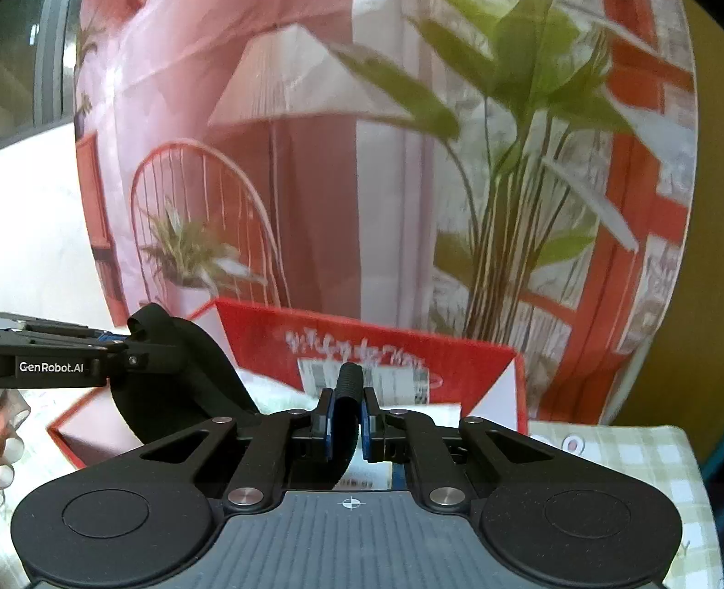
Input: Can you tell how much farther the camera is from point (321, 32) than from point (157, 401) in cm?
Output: 12.6 centimeters
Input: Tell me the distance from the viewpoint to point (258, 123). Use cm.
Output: 38.1 centimeters
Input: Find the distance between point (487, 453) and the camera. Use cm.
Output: 6.9 centimeters
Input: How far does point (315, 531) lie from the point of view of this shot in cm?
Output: 4.6 centimeters
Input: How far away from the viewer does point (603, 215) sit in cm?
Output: 29.4 centimeters
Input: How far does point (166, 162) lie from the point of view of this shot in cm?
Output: 47.2 centimeters
